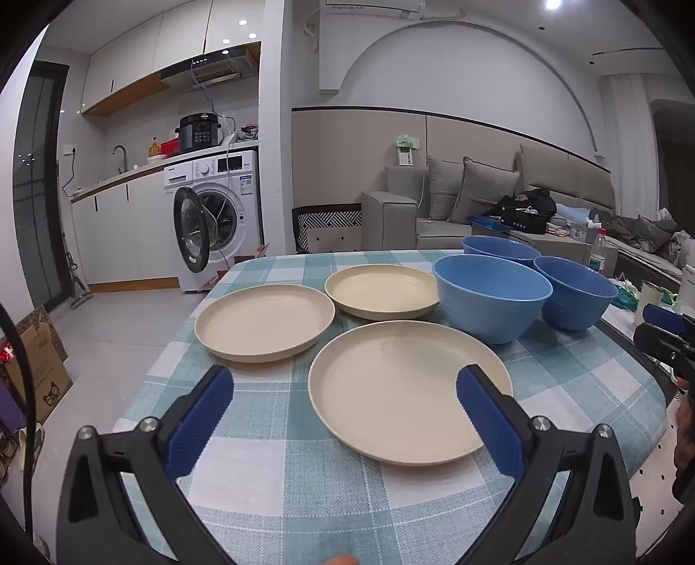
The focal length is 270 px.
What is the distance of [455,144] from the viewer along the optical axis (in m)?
1.797

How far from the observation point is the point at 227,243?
143.9cm

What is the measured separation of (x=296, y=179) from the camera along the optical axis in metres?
1.865

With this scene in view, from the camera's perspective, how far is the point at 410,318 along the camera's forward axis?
354 mm

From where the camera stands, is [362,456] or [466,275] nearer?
[362,456]

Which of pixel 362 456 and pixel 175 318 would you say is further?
pixel 175 318

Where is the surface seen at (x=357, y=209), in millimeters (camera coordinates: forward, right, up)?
(1961, 88, 604)

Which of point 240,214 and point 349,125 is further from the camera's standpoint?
point 349,125

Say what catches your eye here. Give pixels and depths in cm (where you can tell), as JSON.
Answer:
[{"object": "washing machine", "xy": [217, 217]}, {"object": "sofa", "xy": [478, 200], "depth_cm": 147.3}, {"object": "checked tablecloth", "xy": [269, 435], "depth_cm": 19.8}]

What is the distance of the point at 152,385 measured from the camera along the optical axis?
23.4 cm

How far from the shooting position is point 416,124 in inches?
68.06

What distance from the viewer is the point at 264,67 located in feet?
3.520

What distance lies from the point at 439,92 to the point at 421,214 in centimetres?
109.4

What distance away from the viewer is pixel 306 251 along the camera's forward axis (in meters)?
2.045

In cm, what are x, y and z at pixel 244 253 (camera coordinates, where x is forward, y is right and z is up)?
(147.3, -59.2, 20.7)

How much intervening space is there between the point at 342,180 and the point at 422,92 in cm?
101.2

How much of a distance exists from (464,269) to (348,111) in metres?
1.840

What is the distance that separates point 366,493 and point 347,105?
215.6cm
